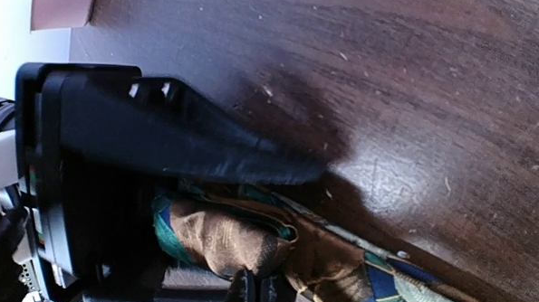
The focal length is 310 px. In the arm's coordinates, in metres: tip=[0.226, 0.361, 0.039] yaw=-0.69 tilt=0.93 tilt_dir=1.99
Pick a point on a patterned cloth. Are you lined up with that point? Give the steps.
Patterned cloth: pixel (226, 229)
Spot straight below the gripper: (309, 257)
Gap right in the picture ~ -0.005 m
Gap up in the picture ~ 0.020 m
Picture right, in the arm's axes = (cos(yaw), sin(yaw)) = (cos(-0.69), sin(-0.69)) = (0.771, -0.637)
Picture up, in the arm's axes = (-sin(yaw), cos(yaw)) = (0.637, 0.771)
Move = gap right * picture right + gap up * picture up = -0.005 * (0.771, -0.637) + 0.020 * (0.637, 0.771) = (0.009, 0.019) m
New position = tip + move = (0.226, 0.361) + (0.009, 0.019) = (0.235, 0.380) m
Length of the move = sqrt(0.009**2 + 0.019**2) = 0.021 m
Lined up (within 0.02 m)? 0.021 >= 0.02, so no
